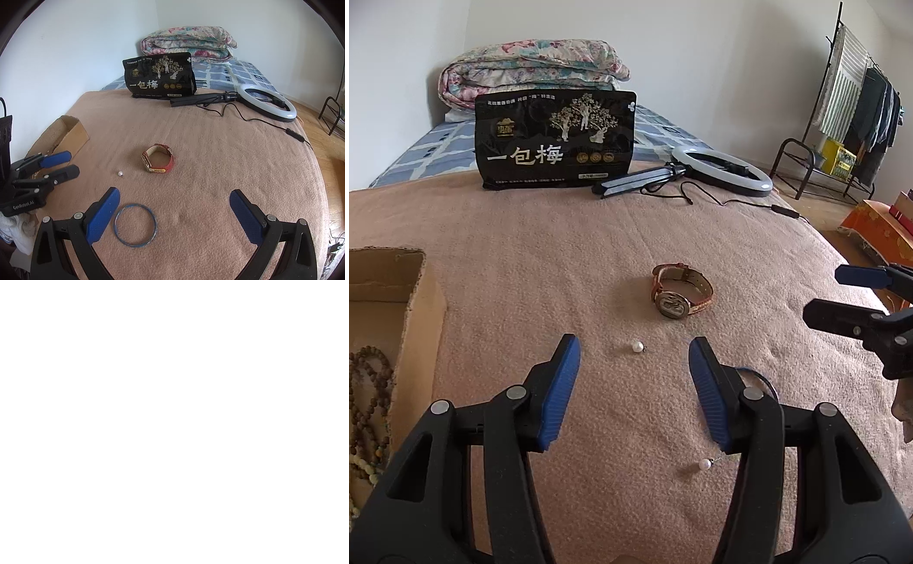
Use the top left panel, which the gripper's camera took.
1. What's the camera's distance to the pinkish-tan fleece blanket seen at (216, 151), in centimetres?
25.4 cm.
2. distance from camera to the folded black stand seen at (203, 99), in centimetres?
36.5 cm.
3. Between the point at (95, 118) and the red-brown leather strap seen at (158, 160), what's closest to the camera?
The red-brown leather strap seen at (158, 160).
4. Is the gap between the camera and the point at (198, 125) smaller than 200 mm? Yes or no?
No.
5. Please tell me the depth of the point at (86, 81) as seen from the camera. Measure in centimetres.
53.8 cm.
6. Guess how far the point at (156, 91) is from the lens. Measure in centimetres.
39.7 cm.
